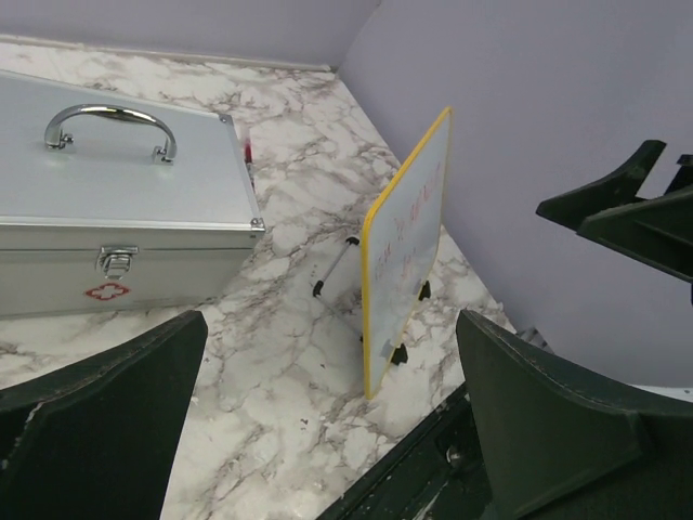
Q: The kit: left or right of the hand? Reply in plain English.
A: For alignment with the kit, the direction of travel is left.
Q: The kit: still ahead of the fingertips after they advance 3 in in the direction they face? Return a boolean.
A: True
